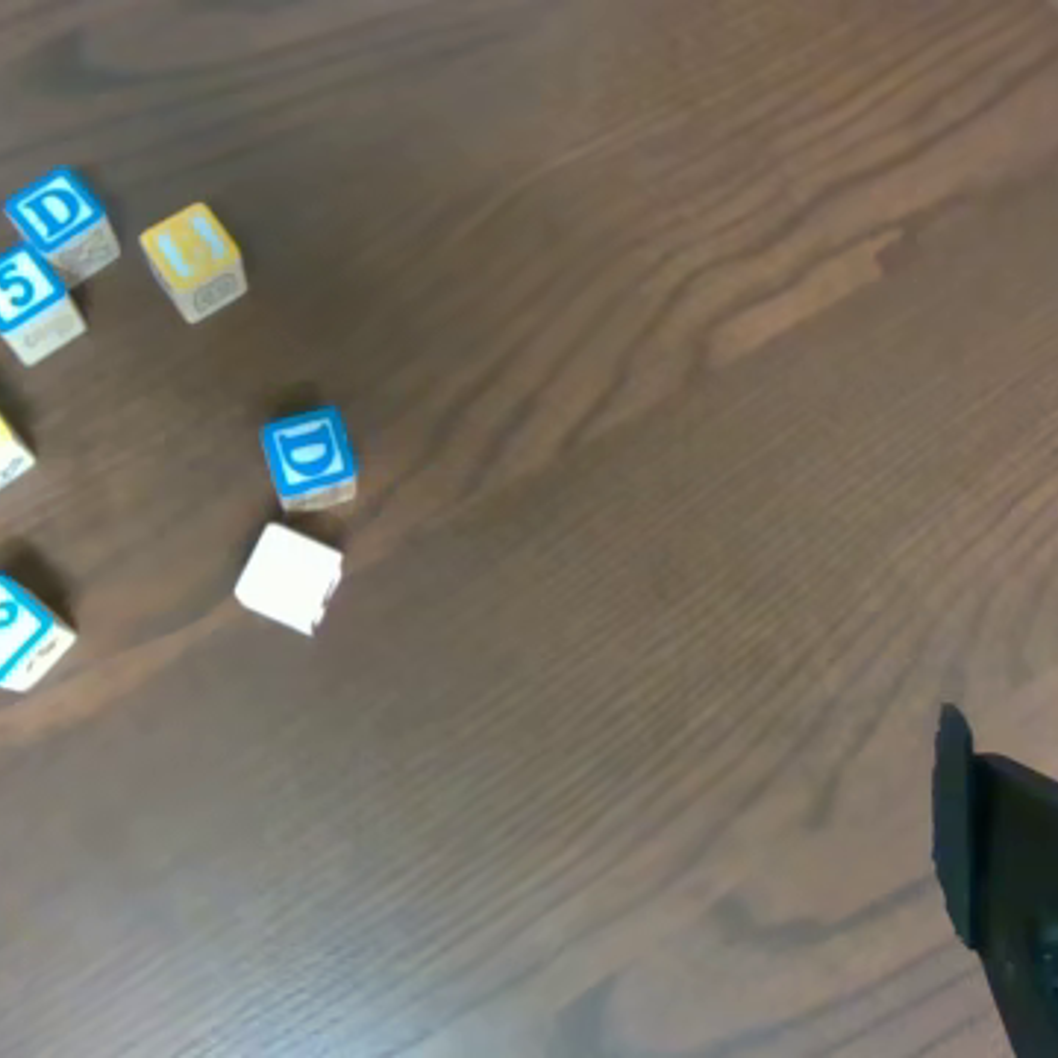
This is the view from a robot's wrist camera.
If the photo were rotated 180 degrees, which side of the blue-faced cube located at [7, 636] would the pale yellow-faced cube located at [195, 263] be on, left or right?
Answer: left
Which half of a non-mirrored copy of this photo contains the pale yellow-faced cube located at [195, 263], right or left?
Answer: left
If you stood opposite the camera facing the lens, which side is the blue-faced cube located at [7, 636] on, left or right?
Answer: right
